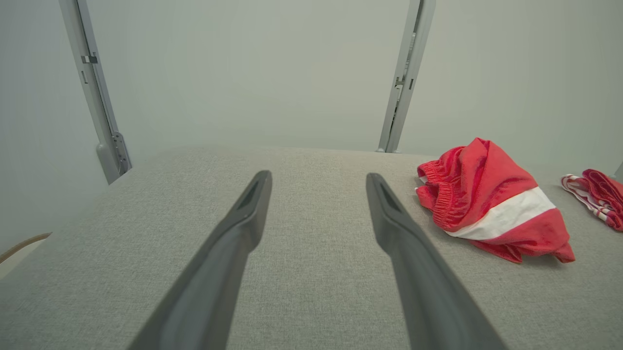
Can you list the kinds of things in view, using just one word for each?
Fingers, surface, garment, cloth, walls, framing
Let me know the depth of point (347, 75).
30.8 inches
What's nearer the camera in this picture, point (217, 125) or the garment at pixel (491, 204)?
The garment at pixel (491, 204)
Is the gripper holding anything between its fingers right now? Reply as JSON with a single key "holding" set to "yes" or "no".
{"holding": "no"}
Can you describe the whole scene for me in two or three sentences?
Two grey gripper fingers reach over a plain greyish surface with pale walls and metal framing behind it. On the right lies a crumpled red garment with a white stripe and a gathered edge, and another red-and-white patterned cloth is partly visible at the right edge.
